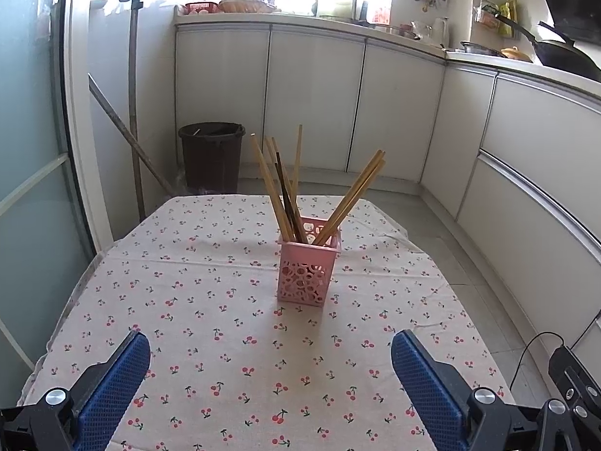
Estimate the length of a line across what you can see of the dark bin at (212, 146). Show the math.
Physical span: about 21.6 cm
Edges: (183, 158), (240, 157)
Apparent span = sqrt((240 - 183)^2 + (158 - 157)^2) = 57 px
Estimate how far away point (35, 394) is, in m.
0.24
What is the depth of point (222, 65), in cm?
107.1
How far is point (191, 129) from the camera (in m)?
1.13
